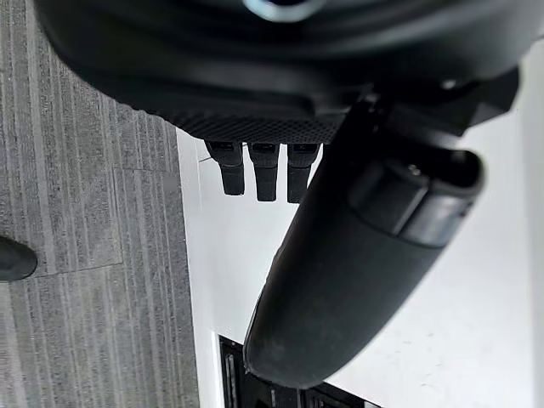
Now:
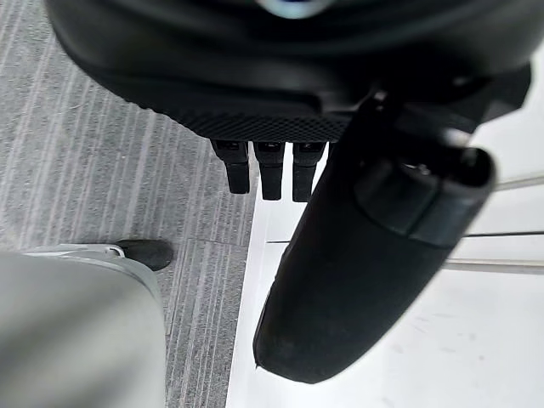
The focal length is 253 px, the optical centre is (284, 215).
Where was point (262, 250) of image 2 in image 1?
[196, 169]
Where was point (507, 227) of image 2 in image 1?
hidden
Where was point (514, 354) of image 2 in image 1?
hidden
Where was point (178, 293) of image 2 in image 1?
[119, 223]
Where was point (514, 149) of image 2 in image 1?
hidden
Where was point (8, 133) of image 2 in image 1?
out of view
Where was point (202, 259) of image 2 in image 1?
[135, 187]
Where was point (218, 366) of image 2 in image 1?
[178, 281]
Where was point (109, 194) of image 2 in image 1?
[6, 124]
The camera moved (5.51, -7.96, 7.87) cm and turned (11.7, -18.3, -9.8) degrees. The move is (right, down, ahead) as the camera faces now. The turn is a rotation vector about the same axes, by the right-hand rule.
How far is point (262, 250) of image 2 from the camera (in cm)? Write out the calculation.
In image 1: (196, 169)
Lens distortion: small
Without the rotation = (196, 169) rotated by (-11.7, 18.3, 9.8) degrees = (285, 216)
Shift in y = 216 - 250 = -34 px
Pixels from centre = 216 - 215 = 1 px
Depth = (focal length · move down - pixels from centre · move ahead) / shift = (253 · (-7.96) - 1 · 7.87) / (-34) = (-2013.88 - 7.87) / (-34) = -2021.75 / (-34) = 59.5 cm
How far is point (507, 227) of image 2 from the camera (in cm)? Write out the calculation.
In image 1: hidden, so can't triangulate
Estimated depth ≈ 20.2 cm
